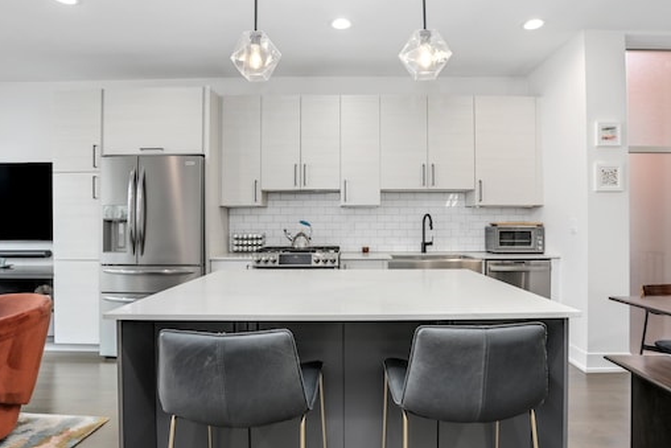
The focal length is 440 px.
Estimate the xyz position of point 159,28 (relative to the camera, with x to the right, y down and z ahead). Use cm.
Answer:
(-144, -160, 371)

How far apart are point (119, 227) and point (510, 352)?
149 inches

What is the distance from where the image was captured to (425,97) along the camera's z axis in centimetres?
443

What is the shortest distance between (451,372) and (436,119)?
3455 millimetres

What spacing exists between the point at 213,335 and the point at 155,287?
2.96 m

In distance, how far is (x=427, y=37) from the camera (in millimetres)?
2157

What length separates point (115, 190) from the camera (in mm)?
4148

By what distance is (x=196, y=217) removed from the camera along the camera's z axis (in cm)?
414

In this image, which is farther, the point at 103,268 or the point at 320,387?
the point at 103,268

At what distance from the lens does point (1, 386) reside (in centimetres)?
239

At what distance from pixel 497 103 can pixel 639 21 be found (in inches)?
51.4

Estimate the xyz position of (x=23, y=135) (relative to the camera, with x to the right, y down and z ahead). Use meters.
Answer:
(-3.38, -0.96, 4.98)

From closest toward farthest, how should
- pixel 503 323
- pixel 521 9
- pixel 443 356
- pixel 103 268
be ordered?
pixel 443 356 < pixel 503 323 < pixel 521 9 < pixel 103 268

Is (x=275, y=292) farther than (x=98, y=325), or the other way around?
(x=98, y=325)

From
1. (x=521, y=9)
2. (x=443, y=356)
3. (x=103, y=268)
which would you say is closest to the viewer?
(x=443, y=356)

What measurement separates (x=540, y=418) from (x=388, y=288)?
0.85 m

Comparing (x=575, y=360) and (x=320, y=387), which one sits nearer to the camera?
(x=320, y=387)

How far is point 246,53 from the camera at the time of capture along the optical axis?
86.9 inches

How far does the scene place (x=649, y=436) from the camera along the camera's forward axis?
2.23 m

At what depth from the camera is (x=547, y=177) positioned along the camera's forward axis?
429cm

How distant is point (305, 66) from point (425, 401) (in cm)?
383

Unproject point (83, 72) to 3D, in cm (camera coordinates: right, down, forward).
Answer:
(-260, -158, 473)

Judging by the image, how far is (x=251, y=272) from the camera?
297cm
